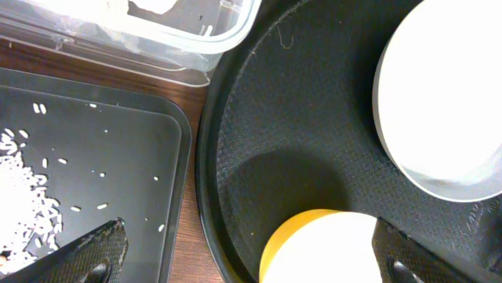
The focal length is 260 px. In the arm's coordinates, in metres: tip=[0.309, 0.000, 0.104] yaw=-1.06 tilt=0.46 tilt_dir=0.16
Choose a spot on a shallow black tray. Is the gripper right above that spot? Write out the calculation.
Shallow black tray: at (124, 138)
Spot straight below the gripper: (227, 180)
Offset right in the image ≈ -0.078 m
Offset up in the image ≈ 0.032 m
Image right, in the arm's axes = (cos(yaw), sin(yaw)) = (cos(-1.06), sin(-1.06)) = (0.489, -0.872)
Image up, in the arm's axes = (-sin(yaw), cos(yaw)) = (0.872, 0.489)
Move = offset right × image right + offset up × image up = -0.078 × (0.489, -0.872) + 0.032 × (0.872, 0.489) = (-0.010, 0.084) m
New position = tip + move = (0.309, 0.000) + (-0.010, 0.084) = (0.299, 0.084) m
Distance to move = √((-0.010)² + 0.084²) = 0.085 m
Lined up (within 0.02 m)? 0.085 ≥ 0.02, so no
